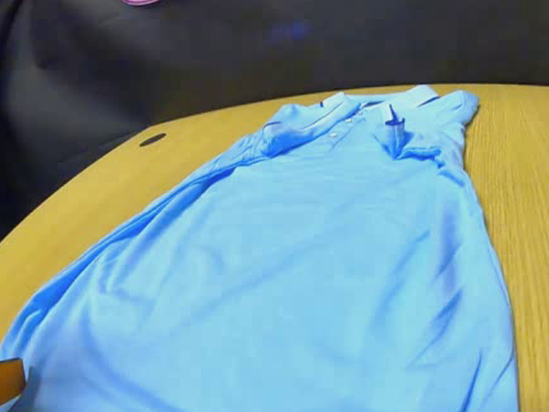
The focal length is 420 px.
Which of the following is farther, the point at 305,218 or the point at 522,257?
the point at 305,218

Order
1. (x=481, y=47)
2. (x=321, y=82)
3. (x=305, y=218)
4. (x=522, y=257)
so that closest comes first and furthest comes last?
1. (x=522, y=257)
2. (x=305, y=218)
3. (x=481, y=47)
4. (x=321, y=82)

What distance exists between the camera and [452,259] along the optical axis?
215mm

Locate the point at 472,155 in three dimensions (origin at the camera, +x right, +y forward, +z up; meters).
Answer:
(0.175, 0.345, 0.059)

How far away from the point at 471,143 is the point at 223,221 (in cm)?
24.8

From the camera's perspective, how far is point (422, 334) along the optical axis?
0.17m

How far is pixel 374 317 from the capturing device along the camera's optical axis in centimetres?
19.5

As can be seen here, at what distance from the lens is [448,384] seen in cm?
14.5

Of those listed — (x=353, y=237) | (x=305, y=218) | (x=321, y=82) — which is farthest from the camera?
(x=321, y=82)

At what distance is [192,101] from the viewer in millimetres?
820

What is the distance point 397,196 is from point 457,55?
0.45 m

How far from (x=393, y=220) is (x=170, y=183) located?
1.014ft

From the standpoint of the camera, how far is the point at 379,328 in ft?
0.62

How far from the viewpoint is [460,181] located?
0.28 meters

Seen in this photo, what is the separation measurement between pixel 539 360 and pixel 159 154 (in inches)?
24.45

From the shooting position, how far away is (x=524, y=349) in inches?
5.74

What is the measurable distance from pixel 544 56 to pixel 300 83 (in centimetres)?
41.7

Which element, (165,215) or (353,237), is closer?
(353,237)

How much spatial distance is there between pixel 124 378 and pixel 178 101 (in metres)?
0.71

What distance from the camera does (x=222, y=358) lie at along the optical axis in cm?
20.4

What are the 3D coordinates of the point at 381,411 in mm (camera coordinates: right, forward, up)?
(40, 147, -97)

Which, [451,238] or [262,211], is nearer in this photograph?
[451,238]

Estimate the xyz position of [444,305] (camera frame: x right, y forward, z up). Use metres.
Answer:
(0.085, 0.186, -0.056)
